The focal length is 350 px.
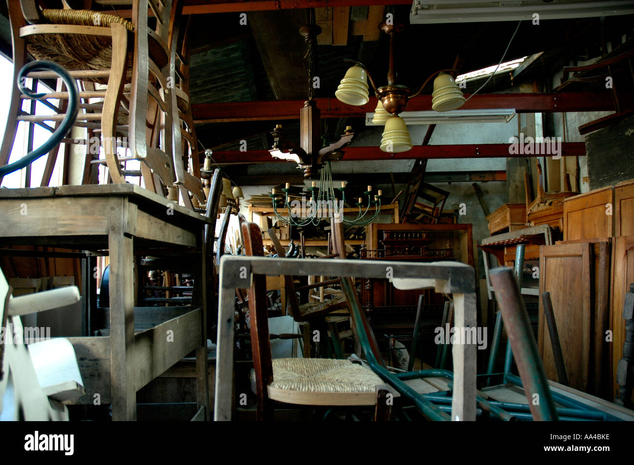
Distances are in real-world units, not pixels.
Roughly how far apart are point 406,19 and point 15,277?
14.8ft

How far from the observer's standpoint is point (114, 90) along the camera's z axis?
1400 mm

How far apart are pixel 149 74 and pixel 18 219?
133 centimetres

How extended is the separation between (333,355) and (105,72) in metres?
2.90

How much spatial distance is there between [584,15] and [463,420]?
137 inches

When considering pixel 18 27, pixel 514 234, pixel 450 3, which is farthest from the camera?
pixel 514 234

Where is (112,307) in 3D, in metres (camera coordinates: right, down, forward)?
(-0.66, 0.24, 1.13)

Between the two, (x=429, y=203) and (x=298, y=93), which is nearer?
(x=298, y=93)

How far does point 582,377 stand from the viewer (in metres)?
2.68

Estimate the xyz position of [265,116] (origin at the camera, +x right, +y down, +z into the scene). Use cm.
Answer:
(-73, -163, 496)

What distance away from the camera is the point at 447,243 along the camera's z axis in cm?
882

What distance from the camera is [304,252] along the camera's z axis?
416 cm

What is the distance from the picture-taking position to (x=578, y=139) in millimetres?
7422

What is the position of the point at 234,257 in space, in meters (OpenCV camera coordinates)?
(-0.19, 0.06, 0.83)

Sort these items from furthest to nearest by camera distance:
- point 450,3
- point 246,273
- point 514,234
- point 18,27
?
1. point 514,234
2. point 450,3
3. point 18,27
4. point 246,273

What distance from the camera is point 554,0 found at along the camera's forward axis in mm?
2713

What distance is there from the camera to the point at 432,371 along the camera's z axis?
2.18m

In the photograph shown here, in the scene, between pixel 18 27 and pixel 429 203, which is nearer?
pixel 18 27

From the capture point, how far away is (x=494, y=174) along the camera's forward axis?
966 cm

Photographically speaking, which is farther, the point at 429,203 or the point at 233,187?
the point at 429,203

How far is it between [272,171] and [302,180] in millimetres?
1220

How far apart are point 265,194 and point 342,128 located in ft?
9.35

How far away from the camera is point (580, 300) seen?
2.83 m
